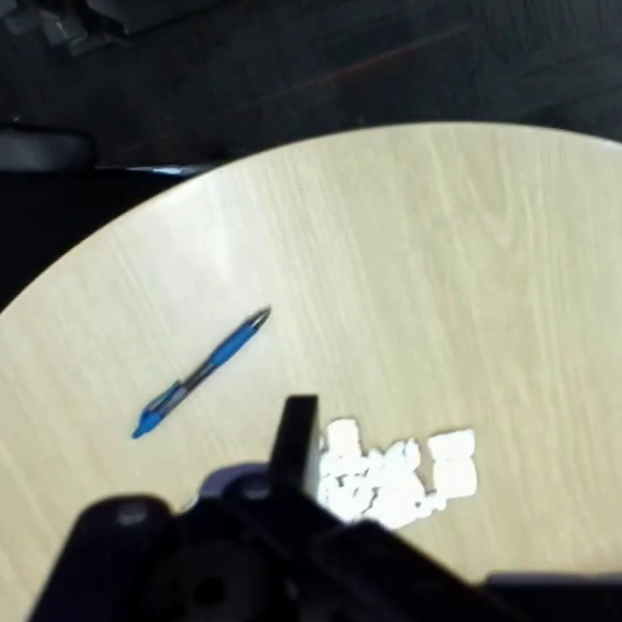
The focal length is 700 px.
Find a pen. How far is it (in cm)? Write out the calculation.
Location: (202, 373)
Opposite edges: (133, 433), (268, 308)
Size in the image = sqrt((268 - 133)^2 + (433 - 308)^2) = 184 px
Actual size: about 14.6 cm
Depth = focal length * actual size / size in the image = 700 * 14.6 / 184 = 55.5 cm
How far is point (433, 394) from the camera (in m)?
0.56
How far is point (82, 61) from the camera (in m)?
1.23
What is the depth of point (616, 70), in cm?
131.3
